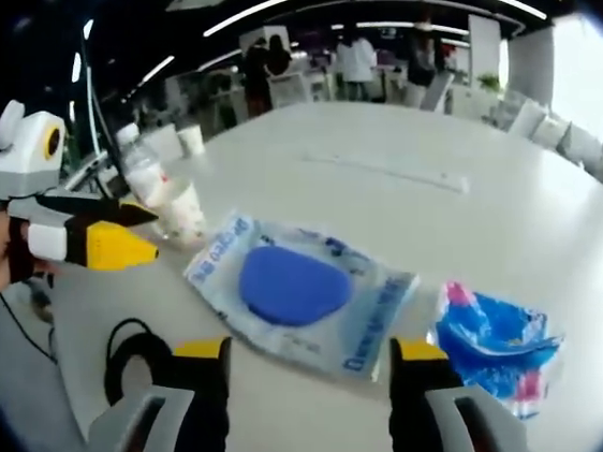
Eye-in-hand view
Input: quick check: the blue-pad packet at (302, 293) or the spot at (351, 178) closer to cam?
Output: the blue-pad packet at (302, 293)
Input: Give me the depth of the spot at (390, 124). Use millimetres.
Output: 572 mm
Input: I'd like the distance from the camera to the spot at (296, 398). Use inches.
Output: 5.1 in
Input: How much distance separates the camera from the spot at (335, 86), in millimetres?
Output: 3153 mm
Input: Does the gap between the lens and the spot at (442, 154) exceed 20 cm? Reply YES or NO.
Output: YES
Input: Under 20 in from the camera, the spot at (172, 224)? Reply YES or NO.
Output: YES
